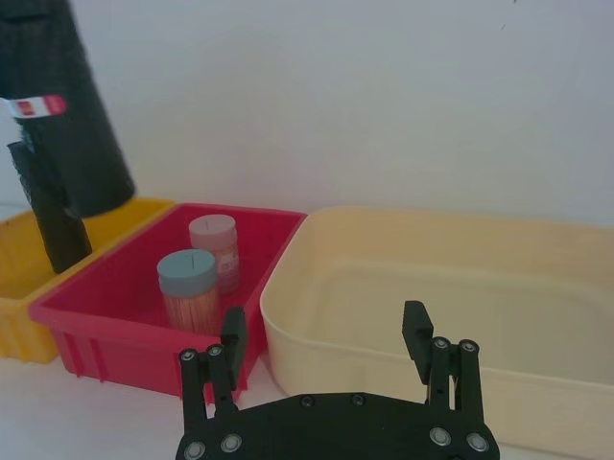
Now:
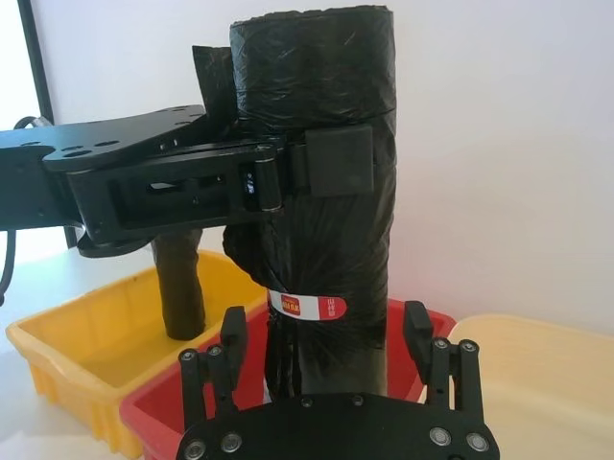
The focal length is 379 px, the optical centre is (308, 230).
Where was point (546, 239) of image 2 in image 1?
[371, 144]
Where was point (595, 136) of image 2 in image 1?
[393, 61]
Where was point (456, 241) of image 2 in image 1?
[308, 155]
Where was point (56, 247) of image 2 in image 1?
out of view
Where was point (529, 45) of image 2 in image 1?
out of view
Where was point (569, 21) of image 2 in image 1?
out of view
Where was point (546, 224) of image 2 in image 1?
[370, 133]
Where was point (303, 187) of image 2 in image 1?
moved
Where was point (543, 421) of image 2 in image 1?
[376, 275]
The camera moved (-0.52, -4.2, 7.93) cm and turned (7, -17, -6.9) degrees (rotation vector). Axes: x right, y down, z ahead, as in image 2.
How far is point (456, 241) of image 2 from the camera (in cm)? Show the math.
Match in image 1: (308, 155)
Lens distortion: small
Corrected for the turn = (308, 155) rotated by (-7, 17, 6.9) degrees = (429, 208)
Parallax in y = 208 − 241 = -33 px
Pixels from centre = 208 − 230 = -22 px
Depth = (focal length × move down − pixels from centre × move ahead) / parallax = (379 × (-4.2) − (-22) × 7.93) / (-33) = (-1591.8 − (-174.46)) / (-33) = -1417.34 / (-33) = 42.9 cm
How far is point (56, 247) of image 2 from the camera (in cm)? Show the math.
Match in image 1: out of view, so can't triangulate
Depth by eye ≈ 80.9 cm
